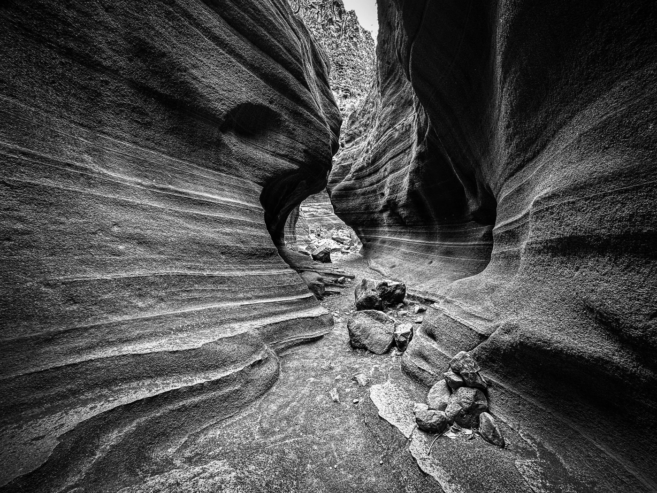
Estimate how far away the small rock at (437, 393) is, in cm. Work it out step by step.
Edge pixels: (442, 379), (442, 411)
Real size ≈ 29.4 cm
Apparent size = 411 - 379 = 32 px
Focal length ≈ 240 px
Distance = focal length · real size / apparent size = 240 · 29.4 / 32 = 220.5 cm
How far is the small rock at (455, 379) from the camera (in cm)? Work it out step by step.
Edge pixels: (446, 371), (456, 389)
Real size ≈ 18.8 cm
Apparent size = √((456 - 446)² + (389 - 371)²) = 21 px
Distance = focal length · real size / apparent size = 240 · 18.8 / 21 = 214.9 cm
